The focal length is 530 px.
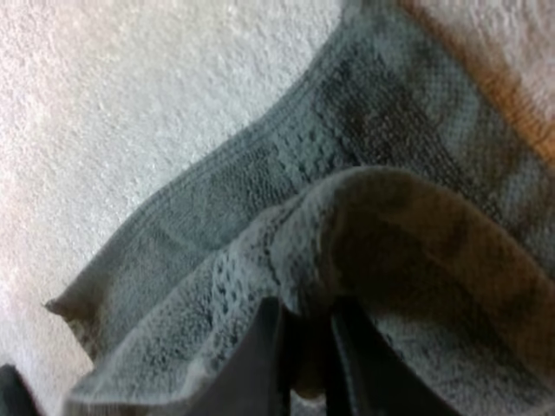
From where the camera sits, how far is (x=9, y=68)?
30.2 cm

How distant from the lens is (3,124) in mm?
322

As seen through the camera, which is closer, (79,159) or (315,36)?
(315,36)

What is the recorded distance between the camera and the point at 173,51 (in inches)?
8.68

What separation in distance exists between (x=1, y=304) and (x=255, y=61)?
312 millimetres

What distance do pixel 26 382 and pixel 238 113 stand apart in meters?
0.331

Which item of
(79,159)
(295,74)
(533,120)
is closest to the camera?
(533,120)

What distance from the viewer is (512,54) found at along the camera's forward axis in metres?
0.142

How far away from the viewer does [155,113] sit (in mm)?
238

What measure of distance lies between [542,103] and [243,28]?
10.6cm

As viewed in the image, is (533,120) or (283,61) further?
(283,61)

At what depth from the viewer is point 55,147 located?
298 mm

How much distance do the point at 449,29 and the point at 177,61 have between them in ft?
0.378

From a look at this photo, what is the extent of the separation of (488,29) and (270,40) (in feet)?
0.248

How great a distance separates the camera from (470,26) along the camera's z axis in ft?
0.483

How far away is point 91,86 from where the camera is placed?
0.862 ft

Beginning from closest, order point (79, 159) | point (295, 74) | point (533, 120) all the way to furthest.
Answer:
point (533, 120) < point (295, 74) < point (79, 159)

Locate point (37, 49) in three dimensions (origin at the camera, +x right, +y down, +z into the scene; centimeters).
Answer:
(-13.1, -8.9, 28.4)

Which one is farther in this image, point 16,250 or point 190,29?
point 16,250

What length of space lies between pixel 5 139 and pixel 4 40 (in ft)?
0.199

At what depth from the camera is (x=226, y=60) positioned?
20.4 centimetres

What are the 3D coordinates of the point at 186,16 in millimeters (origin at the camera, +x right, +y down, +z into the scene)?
(-38, -78, 207)

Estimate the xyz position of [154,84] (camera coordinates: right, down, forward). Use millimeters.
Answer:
(-57, -58, 233)
